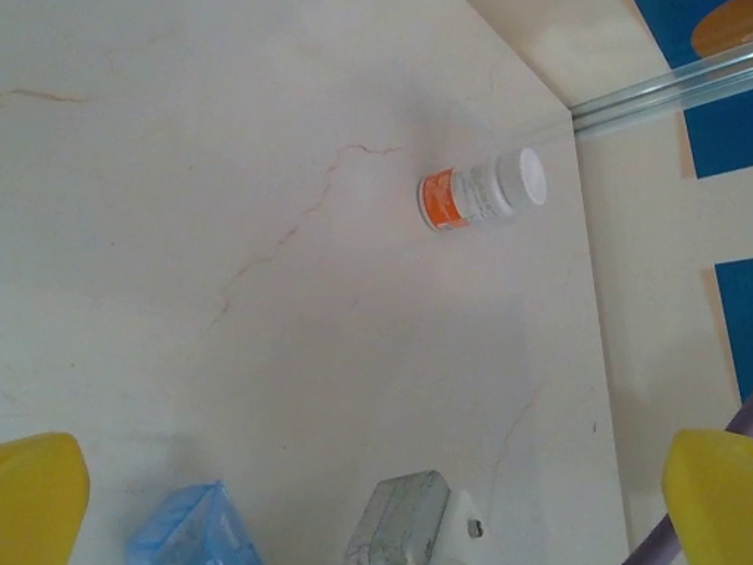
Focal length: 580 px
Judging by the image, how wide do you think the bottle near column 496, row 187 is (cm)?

Approximately 4.0 centimetres.

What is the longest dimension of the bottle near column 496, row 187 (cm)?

It comes to about 8.9 centimetres.

